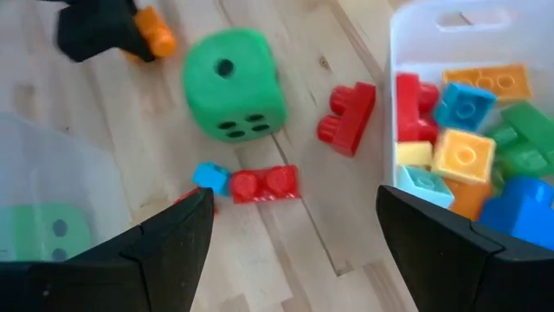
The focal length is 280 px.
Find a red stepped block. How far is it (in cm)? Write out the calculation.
Position in the image: (348, 117)
Opposite edges: (333, 148), (359, 82)
Size in the image = sqrt((359 - 333)^2 + (148 - 82)^2) = 71 px
Actual size: about 6.5 cm
Depth = focal length * actual size / size in the image = 280 * 6.5 / 71 = 25.6 cm
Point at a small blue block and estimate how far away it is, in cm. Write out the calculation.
Position in the image: (209, 177)
Opposite edges: (195, 169), (228, 185)
Size in the image = sqrt((228 - 195)^2 + (185 - 169)^2) = 37 px
Actual size: about 3.6 cm
Depth = focal length * actual size / size in the image = 280 * 3.6 / 37 = 27.2 cm
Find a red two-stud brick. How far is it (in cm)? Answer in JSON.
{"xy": [264, 183], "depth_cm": 25.3}
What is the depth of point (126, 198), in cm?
31.3
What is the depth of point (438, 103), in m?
0.241
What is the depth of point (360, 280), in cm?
25.0
